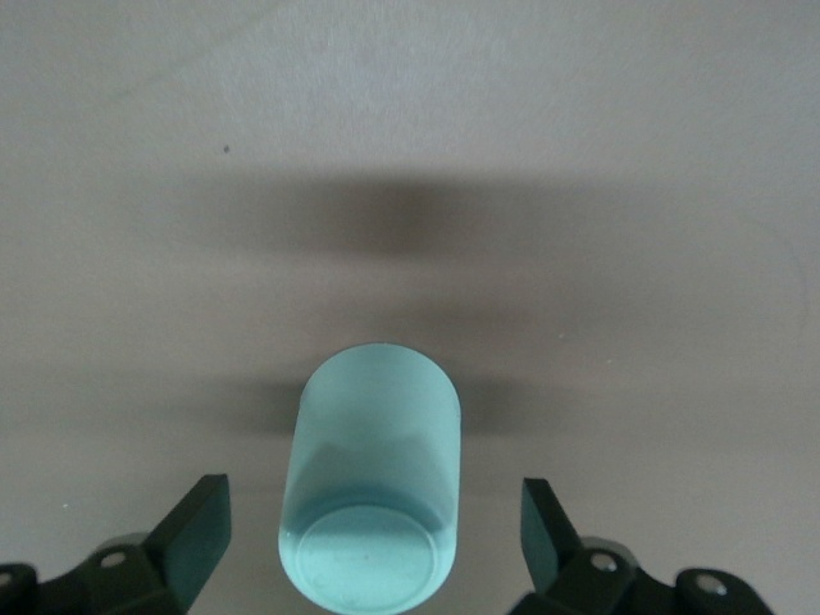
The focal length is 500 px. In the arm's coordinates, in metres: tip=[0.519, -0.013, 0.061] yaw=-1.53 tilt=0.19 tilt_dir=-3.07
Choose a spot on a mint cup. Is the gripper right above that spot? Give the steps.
Mint cup: pixel (368, 525)
Where the gripper would land: (380, 489)
Error right in the image ≈ -0.002 m
Error up in the image ≈ 0.004 m
Image right, in the arm's axes = (cos(yaw), sin(yaw)) = (cos(-1.53), sin(-1.53)) = (0.041, -0.999)
Image up, in the arm's axes = (-sin(yaw), cos(yaw)) = (0.999, 0.041)
Move = error right × image right + error up × image up = -0.002 × (0.041, -0.999) + 0.004 × (0.999, 0.041) = (0.004, 0.002) m
Target = tip + move = (0.519, -0.013) + (0.004, 0.002) = (0.523, -0.011) m
Length of the move = √(0.004² + 0.002²) = 0.004 m
Lined up (within 0.02 m)? 0.004 < 0.02, so yes
